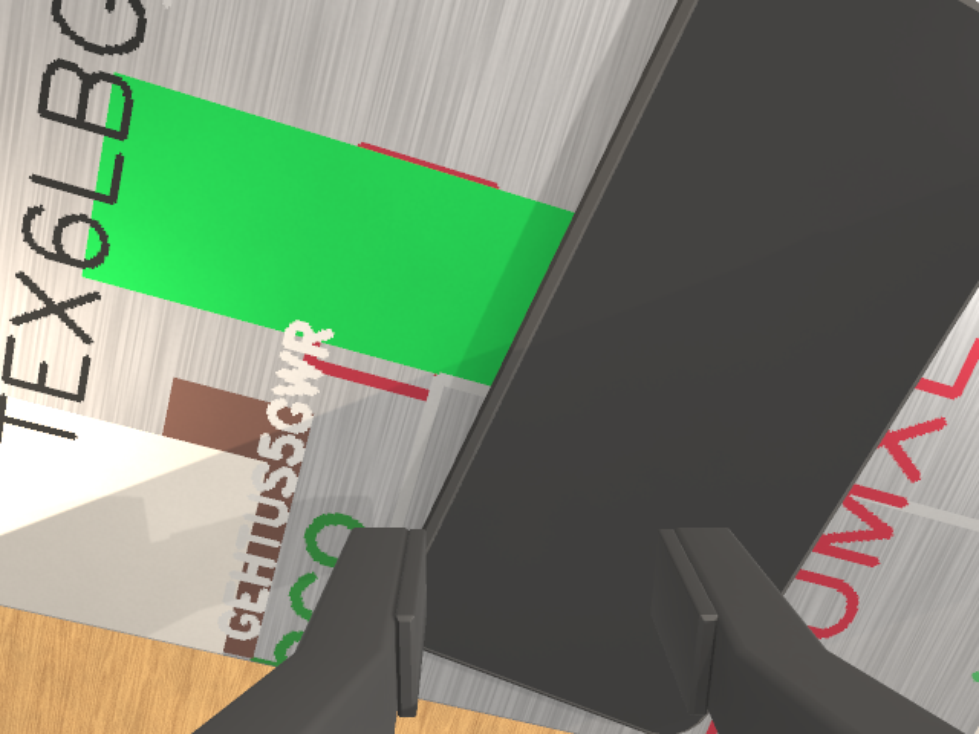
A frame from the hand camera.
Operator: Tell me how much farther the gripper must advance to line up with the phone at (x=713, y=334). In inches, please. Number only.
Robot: 1.4
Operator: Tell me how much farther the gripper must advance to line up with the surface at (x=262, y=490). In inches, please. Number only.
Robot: 1.6
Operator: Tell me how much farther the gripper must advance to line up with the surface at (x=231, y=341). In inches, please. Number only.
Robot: 1.6
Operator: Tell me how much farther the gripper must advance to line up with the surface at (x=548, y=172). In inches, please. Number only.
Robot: 1.7
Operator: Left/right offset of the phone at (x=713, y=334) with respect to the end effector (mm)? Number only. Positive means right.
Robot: 34
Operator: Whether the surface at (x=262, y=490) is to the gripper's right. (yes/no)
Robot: no
